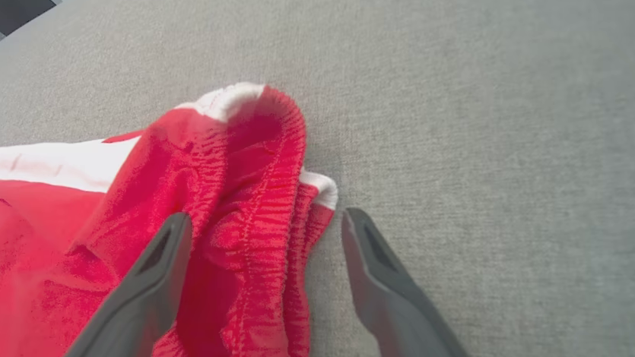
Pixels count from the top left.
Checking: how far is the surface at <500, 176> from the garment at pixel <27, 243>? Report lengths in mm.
247 millimeters
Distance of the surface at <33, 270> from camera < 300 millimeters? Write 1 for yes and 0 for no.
1
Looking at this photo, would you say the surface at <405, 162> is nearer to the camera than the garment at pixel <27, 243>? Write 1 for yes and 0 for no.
1
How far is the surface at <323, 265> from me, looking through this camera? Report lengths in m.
0.148 meters
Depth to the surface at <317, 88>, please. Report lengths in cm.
18.4 centimeters
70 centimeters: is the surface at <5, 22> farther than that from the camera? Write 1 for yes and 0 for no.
1
